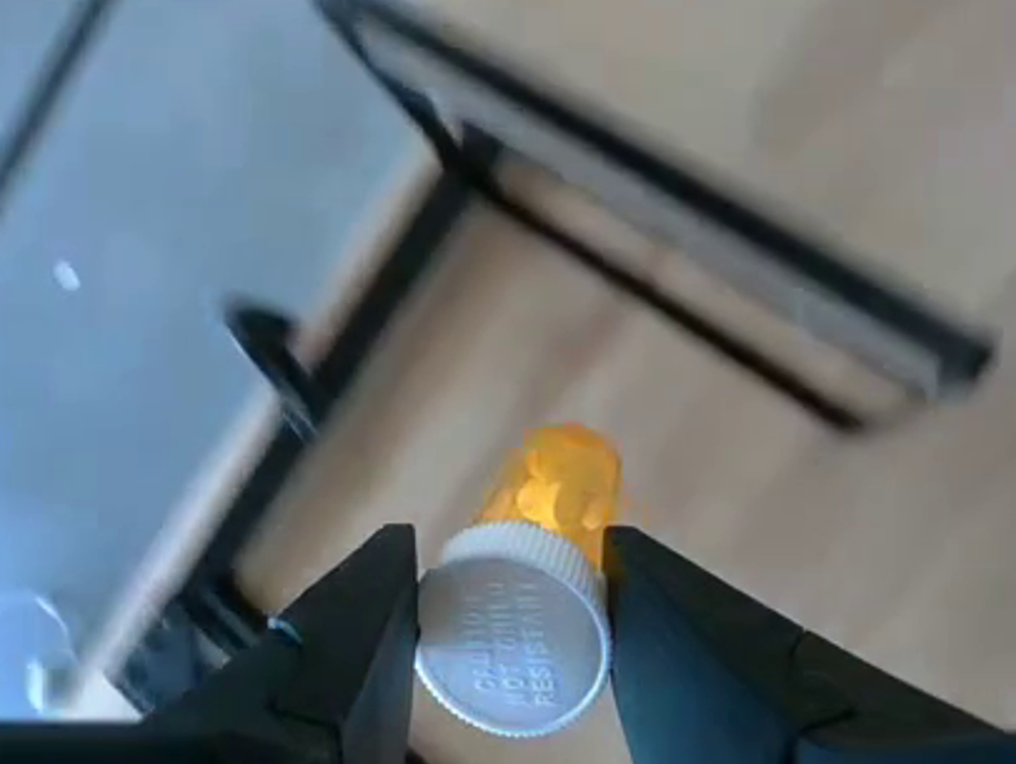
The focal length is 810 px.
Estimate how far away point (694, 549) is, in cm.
35.9
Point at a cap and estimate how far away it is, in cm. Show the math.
Pixel: (511, 655)
Endpoints: (513, 522), (513, 735)
Apparent size = 735 - 522 = 213 px
Real size ≈ 2.7 cm
Distance = focal length × real size / apparent size = 810 × 2.7 / 213 = 10.3 cm
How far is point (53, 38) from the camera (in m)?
1.63
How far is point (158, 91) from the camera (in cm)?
153.5
